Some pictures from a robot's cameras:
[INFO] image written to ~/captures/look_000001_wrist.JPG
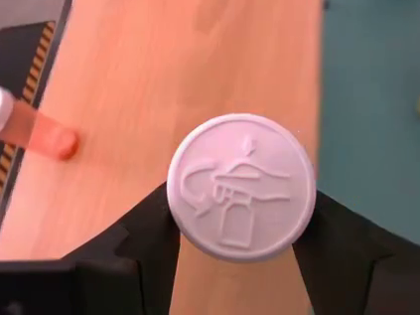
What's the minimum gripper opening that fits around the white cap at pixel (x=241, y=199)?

That'd be about 1.5 inches.

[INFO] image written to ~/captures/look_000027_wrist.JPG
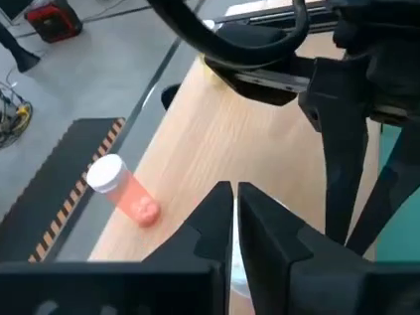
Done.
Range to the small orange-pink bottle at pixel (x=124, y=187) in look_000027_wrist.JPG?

It's roughly 8.4 inches from the lens.

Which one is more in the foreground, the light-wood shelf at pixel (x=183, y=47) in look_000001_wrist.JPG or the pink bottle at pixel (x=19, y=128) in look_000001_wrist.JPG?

Closer: the pink bottle

